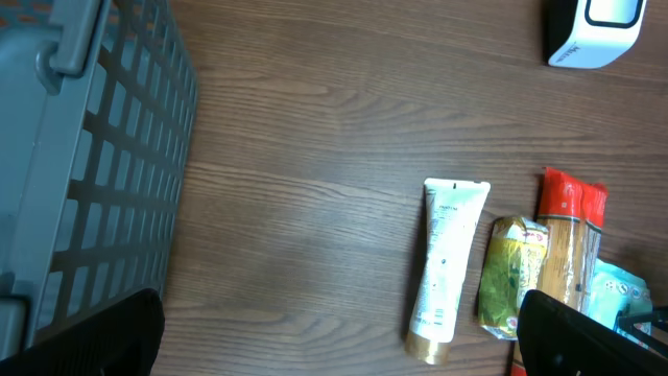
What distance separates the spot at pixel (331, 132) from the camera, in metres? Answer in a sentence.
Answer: In this image, the depth of the spot at pixel (331, 132) is roughly 0.426 metres.
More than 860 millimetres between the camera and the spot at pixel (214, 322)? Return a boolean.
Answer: False
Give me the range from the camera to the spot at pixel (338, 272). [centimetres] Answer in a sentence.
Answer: The camera sees the spot at pixel (338, 272) at a depth of 40.6 centimetres.
